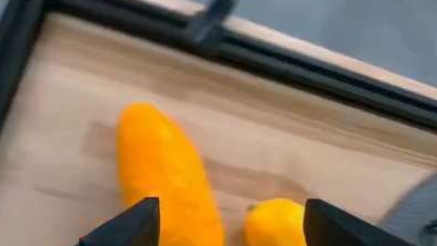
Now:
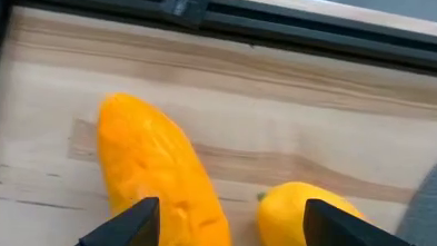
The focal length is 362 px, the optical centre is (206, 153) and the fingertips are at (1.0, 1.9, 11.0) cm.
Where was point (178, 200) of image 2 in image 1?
[187, 201]
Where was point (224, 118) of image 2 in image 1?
[225, 137]
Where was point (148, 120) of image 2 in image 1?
[165, 130]
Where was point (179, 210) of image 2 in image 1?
[187, 209]
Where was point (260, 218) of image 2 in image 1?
[248, 227]
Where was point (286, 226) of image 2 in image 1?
[272, 235]
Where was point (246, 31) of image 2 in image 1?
[253, 65]
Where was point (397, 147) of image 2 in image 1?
[368, 180]
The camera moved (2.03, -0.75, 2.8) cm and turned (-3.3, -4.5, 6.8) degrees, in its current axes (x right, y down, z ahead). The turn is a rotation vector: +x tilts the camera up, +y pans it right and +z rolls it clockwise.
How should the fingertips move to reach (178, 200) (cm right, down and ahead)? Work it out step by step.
In image 1: (187, 201)
Lens distortion: small
With the camera's turn undone = (187, 201) rotated by (3.3, 4.5, -6.8) degrees = (220, 180)
Disparity in x = 220 - 178 = 42 px
Pixels from centre = 220 - 206 = 14 px
Depth = (focal length · move right - pixels from centre · move ahead) / disparity = (362 · 2.03 - 14 · 2.8) / 42 = (734.86 - 39.2) / 42 = 695.66 / 42 = 16.6 cm
Right of the camera = (x - centre x) · depth / focal length = (178 - 206) · 16.6 / 362 = -1.3 cm
Down from the camera = (y - centre y) · depth / focal length = (200 - 153) · 16.6 / 362 = 2.2 cm
Offset = (right, down, depth) - fingertips = (-1.3, 2.2, 16.6) - (1.0, 1.9, 11.0) = (-2.3, 0.3, 5.6) cm
Between the fingers? no
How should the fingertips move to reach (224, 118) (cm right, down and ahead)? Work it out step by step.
In image 1: (225, 137)
Lens distortion: small
With the camera's turn undone = (225, 137) rotated by (3.3, 4.5, -6.8) degrees = (250, 112)
Disparity in x = 250 - 224 = 26 px
Pixels from centre = 250 - 206 = 44 px
Depth = (focal length · move right - pixels from centre · move ahead) / disparity = (362 · 2.03 - 44 · 2.8) / 26 = (734.86 - 123.2) / 26 = 611.66 / 26 = 23.5 cm
Right of the camera = (x - centre x) · depth / focal length = (224 - 206) · 23.5 / 362 = 1.2 cm
Down from the camera = (y - centre y) · depth / focal length = (118 - 153) · 23.5 / 362 = -2.3 cm
Offset = (right, down, depth) - fingertips = (1.2, -2.3, 23.5) - (1.0, 1.9, 11.0) = (0.2, -4.2, 12.5) cm
Between the fingers? no
